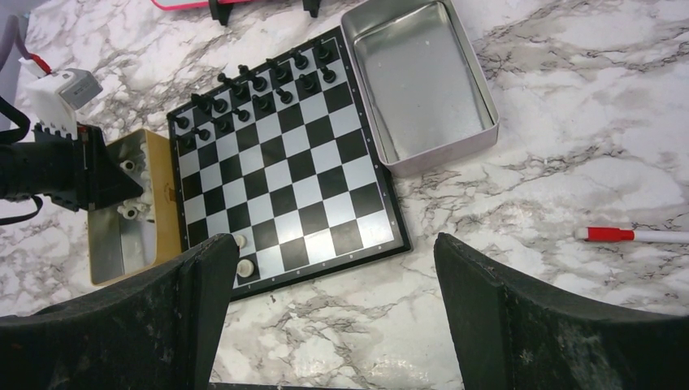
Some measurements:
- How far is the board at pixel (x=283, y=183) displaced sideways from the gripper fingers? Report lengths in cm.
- left by 6.8 cm
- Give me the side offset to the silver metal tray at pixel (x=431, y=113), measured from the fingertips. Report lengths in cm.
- right by 9.7 cm
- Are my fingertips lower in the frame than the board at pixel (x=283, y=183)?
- yes
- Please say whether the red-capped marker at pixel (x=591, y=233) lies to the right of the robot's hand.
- yes
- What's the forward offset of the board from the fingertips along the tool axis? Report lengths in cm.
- 19.4 cm
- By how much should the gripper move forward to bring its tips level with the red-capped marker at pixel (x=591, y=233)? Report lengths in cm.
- 8.5 cm
